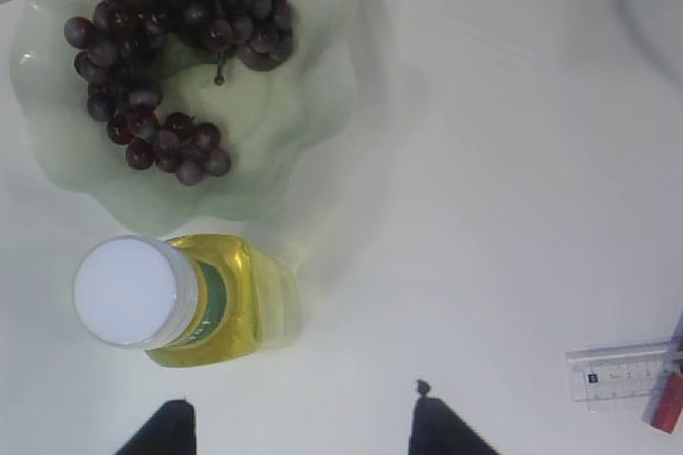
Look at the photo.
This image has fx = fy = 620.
Which side of the white cap seen at [136, 288] do I put my fingers on to slide it farther from the gripper, right or left, in the camera view?
right
Which direction of camera yaw, right or left, would bring the bottle seen at [195, 301] closer to the middle of the image?
left
Would a gripper nudging the white cap seen at [136, 288] straight to the image's closest side edge push it right or left?
left
